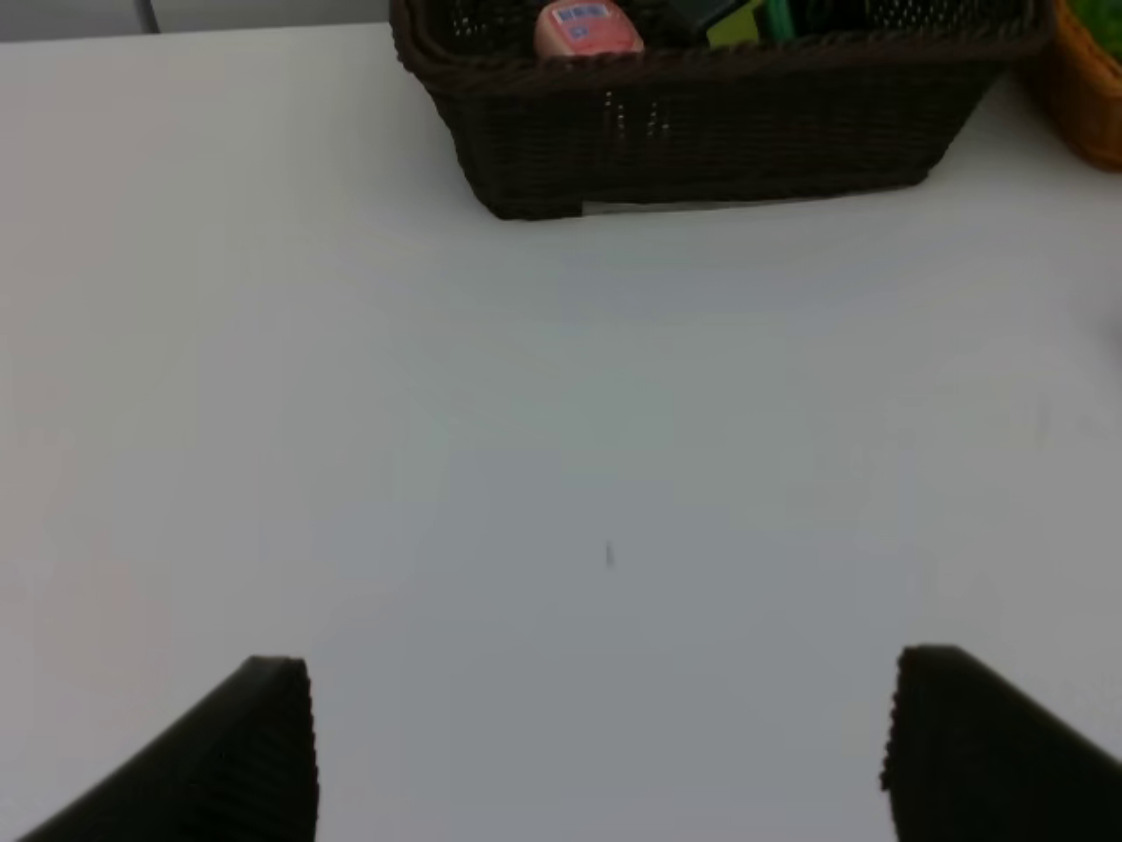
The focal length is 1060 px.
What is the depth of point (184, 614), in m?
0.416
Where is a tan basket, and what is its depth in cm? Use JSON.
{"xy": [1091, 90], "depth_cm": 54.7}
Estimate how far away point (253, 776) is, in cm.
9.8
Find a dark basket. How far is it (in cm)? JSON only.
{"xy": [702, 132], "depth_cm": 50.7}
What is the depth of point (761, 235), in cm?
54.3
